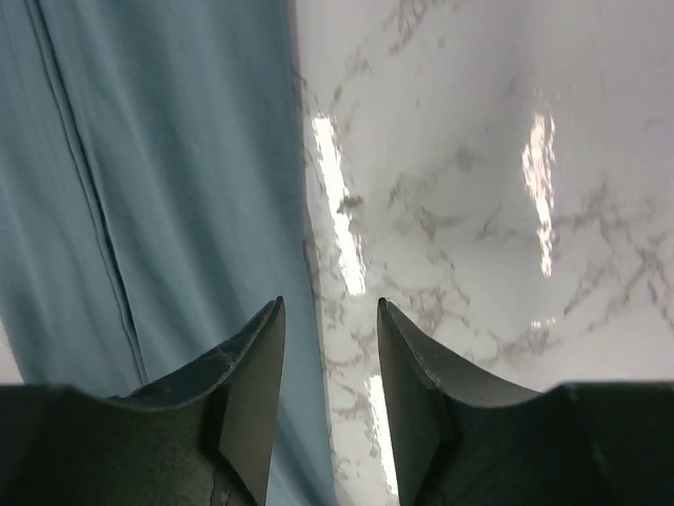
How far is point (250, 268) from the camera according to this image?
0.208 m

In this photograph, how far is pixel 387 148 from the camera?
0.163m

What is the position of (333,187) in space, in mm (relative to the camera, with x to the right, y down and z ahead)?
(-1, -29, 177)

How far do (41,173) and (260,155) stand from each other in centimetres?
13.9

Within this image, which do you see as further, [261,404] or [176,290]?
[176,290]

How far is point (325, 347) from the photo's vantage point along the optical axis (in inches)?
8.39

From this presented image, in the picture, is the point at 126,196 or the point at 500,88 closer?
the point at 500,88

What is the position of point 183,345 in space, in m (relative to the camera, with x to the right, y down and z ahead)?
(-0.091, 0.055, 0.246)

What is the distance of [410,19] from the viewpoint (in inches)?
5.62

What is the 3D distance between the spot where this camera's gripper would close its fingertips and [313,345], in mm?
70

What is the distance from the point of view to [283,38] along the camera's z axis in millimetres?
158

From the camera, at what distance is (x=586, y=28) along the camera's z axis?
128 mm

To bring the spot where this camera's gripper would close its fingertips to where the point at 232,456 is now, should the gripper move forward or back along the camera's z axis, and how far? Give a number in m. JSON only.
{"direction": "back", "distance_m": 0.075}

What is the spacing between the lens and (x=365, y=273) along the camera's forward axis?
7.41 inches

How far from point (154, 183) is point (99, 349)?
0.469 ft

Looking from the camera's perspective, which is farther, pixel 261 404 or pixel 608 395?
pixel 261 404

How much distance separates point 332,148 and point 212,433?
0.130 meters

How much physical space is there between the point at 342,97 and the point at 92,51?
0.121 m

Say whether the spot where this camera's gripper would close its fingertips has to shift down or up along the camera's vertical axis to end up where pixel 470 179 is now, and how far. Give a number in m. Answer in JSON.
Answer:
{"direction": "up", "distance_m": 0.049}

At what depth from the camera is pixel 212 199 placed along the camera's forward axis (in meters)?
0.197

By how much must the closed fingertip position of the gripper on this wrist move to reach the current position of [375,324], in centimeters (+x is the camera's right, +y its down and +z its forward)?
(2.1, 1.3, 4.9)

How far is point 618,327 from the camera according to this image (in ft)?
0.529

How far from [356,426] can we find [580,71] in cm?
19.5

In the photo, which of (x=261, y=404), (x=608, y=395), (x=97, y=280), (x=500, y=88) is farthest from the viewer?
(x=97, y=280)

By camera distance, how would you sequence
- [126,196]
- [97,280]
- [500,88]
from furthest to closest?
1. [97,280]
2. [126,196]
3. [500,88]

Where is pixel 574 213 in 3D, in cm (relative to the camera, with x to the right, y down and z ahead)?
(8.8, -1.5, 15.0)

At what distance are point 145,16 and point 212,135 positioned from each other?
54 millimetres
